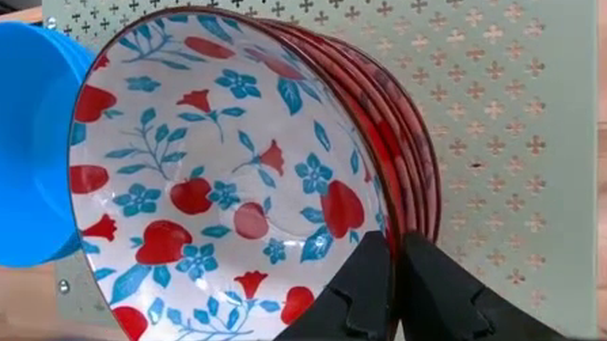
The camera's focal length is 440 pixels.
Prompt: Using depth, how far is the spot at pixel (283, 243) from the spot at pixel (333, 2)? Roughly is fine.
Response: About 0.12 m.

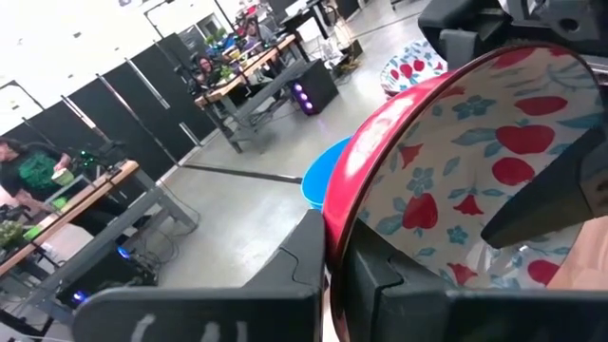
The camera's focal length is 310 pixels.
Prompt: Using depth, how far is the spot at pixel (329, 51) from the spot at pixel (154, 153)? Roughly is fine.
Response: About 2.79 m.

